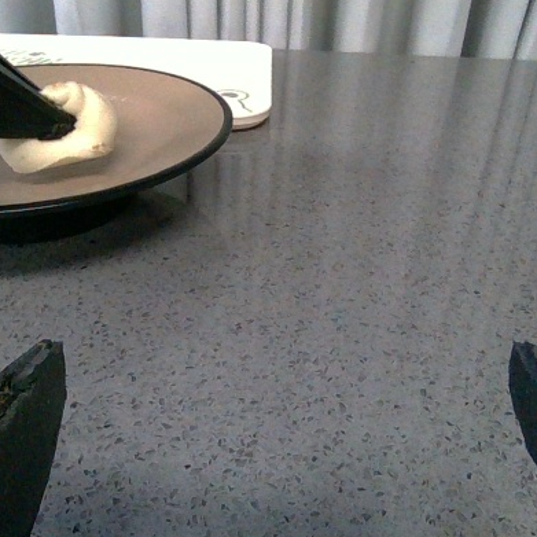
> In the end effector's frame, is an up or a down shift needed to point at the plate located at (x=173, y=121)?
Down
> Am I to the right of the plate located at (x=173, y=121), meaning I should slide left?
Yes
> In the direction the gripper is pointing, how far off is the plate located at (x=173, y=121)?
23.7 centimeters
